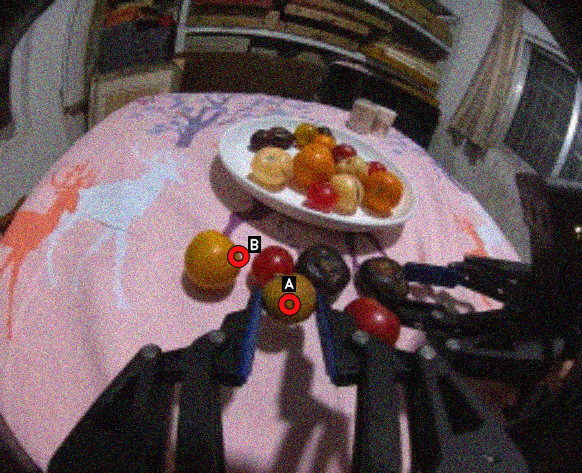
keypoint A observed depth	0.104 metres.
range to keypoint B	0.141 metres.
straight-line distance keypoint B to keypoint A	0.054 metres.
